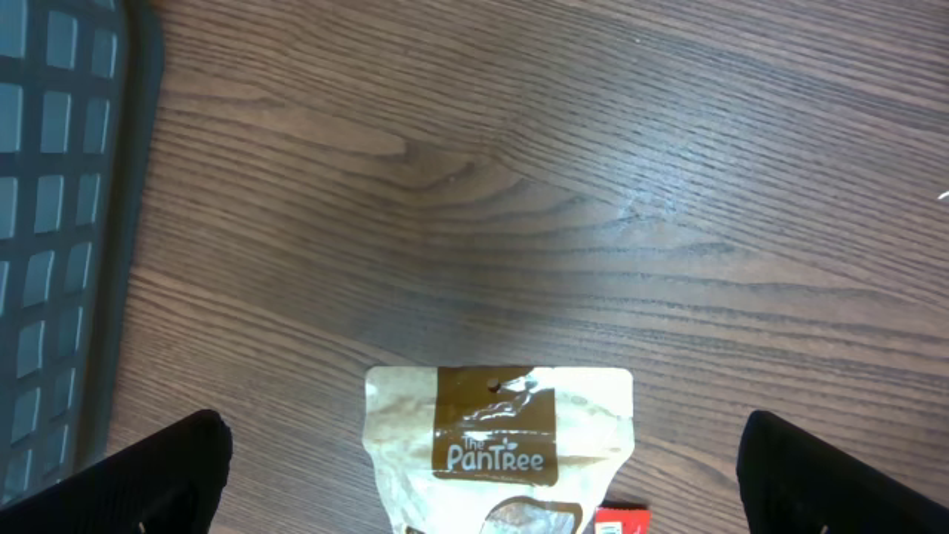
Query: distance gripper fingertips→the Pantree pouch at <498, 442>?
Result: 0.188 m
